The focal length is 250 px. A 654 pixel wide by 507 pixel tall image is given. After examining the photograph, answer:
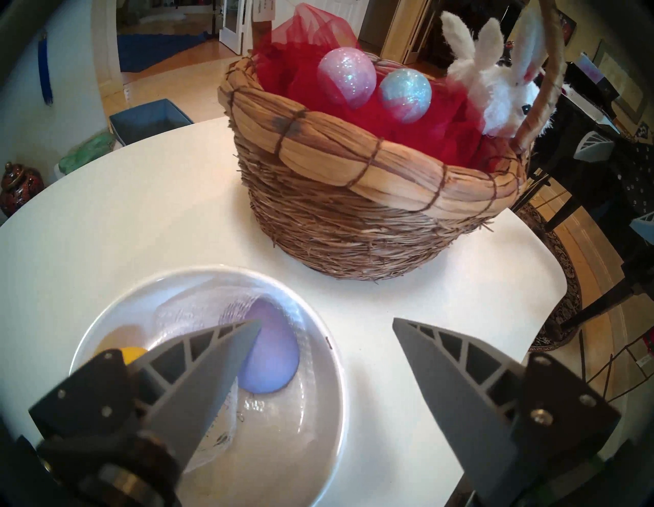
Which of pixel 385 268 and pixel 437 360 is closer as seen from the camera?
pixel 437 360

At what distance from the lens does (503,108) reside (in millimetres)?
163

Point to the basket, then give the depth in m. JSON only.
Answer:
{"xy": [352, 199], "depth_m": 0.127}

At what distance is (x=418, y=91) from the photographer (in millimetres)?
162

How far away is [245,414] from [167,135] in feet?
1.048

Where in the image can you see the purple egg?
(271, 357)

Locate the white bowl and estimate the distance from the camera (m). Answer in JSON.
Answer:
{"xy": [330, 418], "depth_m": 0.120}

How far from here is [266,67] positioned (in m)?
0.170

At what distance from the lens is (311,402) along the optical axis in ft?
0.450

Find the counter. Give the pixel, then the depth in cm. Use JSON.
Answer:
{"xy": [142, 220], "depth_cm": 20.5}

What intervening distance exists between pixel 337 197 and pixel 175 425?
4.40 inches

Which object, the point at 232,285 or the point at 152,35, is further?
the point at 152,35

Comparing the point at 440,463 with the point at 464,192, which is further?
the point at 440,463

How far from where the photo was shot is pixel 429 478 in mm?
141

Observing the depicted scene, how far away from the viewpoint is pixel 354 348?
18.6 centimetres

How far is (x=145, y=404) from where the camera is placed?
5.5cm

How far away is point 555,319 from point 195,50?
14.311 feet

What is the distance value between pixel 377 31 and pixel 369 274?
4958 millimetres

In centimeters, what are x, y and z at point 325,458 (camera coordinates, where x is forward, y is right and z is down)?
(10.7, -0.1, 9.9)

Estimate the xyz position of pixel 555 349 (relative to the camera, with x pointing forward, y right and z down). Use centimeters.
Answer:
(118.5, 131.0, 55.7)

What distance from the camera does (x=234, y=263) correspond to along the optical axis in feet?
0.666
